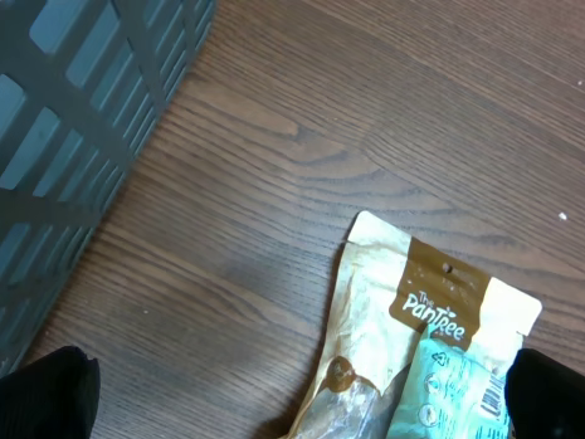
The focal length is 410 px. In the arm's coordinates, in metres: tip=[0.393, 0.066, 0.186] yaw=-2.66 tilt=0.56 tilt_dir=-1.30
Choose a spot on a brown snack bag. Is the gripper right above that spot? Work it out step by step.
Brown snack bag: at (410, 291)
Where the gripper would land: (250, 299)
Gap right in the image ≈ 0.109 m
Gap up in the image ≈ 0.007 m
Image right, in the arm's axes = (cos(yaw), sin(yaw)) = (cos(-2.66), sin(-2.66)) = (-0.886, -0.463)
Image up, in the arm's axes = (-sin(yaw), cos(yaw)) = (0.463, -0.886)
Move = gap right × image right + gap up × image up = 0.109 × (-0.886, -0.463) + 0.007 × (0.463, -0.886) = (-0.093, -0.057) m
Goal = tip + move = (0.393, 0.066) + (-0.093, -0.057) = (0.300, 0.009) m
Distance to move = √((-0.093)² + (-0.057)²) = 0.109 m
Lined up (within 0.02 m)? 0.109 ≥ 0.02, so no
